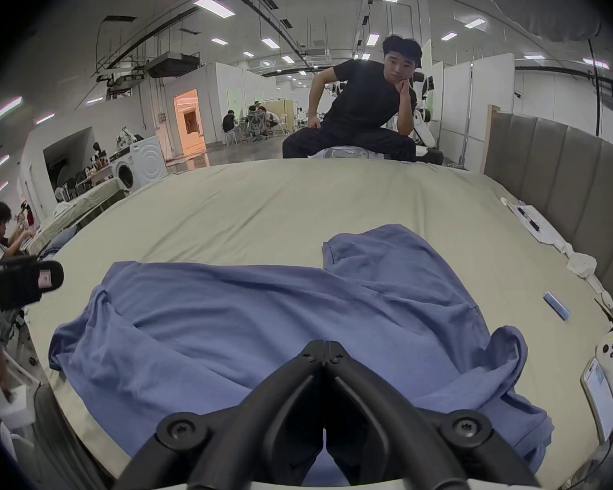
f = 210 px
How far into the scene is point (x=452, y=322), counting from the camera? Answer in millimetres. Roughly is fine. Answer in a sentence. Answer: Judging by eye, point (x=452, y=322) is 171 mm from the camera.
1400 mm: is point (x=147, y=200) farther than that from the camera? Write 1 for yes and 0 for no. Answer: 0
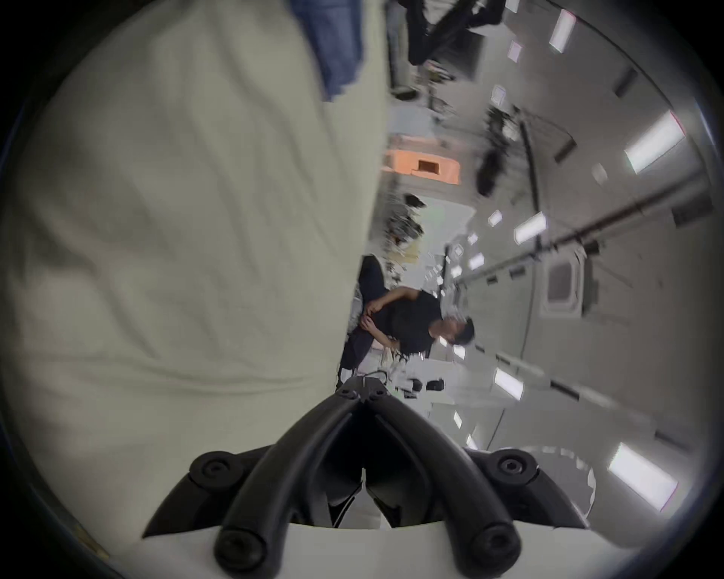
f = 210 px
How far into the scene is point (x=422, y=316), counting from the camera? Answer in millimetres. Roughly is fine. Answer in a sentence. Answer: Judging by eye, point (x=422, y=316) is 1549 mm from the camera.
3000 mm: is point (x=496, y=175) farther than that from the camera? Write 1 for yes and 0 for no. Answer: 1
